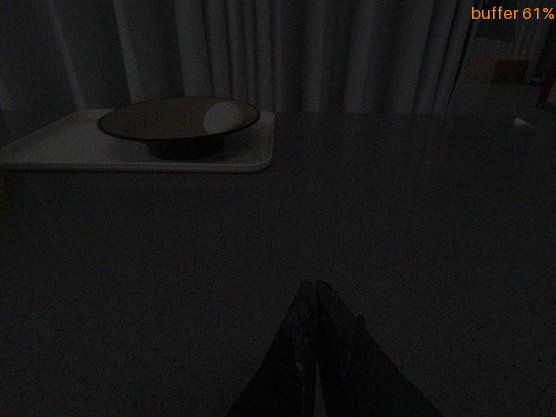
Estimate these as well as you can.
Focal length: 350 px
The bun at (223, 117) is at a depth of 46.5cm.
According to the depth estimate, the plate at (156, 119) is 56.1cm from the camera.
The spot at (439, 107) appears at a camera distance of 72.5cm.
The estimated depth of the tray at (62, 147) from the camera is 52.2cm.
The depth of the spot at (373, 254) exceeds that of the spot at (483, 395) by 11.1cm.
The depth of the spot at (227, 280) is 27.0cm.
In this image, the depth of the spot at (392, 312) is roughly 24.4cm.
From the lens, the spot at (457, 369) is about 20.4cm away.
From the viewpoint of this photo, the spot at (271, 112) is 72.2cm away.
